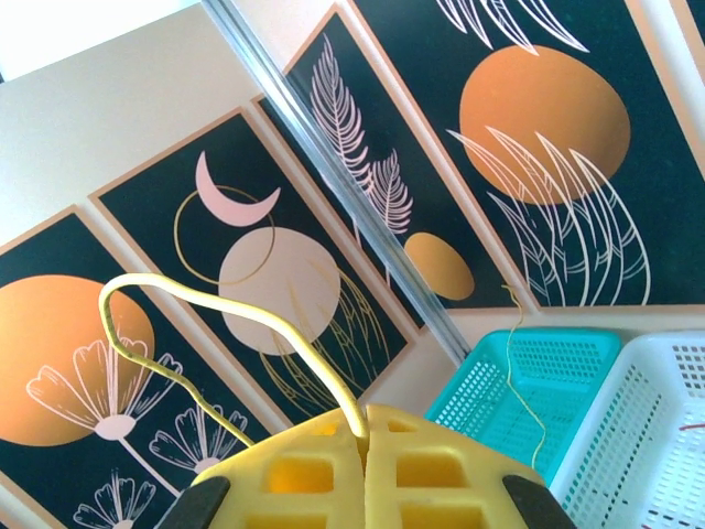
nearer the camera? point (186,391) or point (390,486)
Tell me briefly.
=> Between point (390,486) and point (186,391), the nearer to the camera turns out to be point (390,486).
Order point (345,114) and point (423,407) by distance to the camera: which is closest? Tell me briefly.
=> For point (345,114) versus point (423,407), closer to the camera is point (345,114).
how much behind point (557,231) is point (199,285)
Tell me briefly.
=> Taking point (557,231) as the reference, point (199,285) is farther away by 0.127 metres.
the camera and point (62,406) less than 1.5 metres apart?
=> Yes
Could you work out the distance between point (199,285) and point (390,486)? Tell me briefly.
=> Point (199,285) and point (390,486) sit about 0.778 metres from each other.
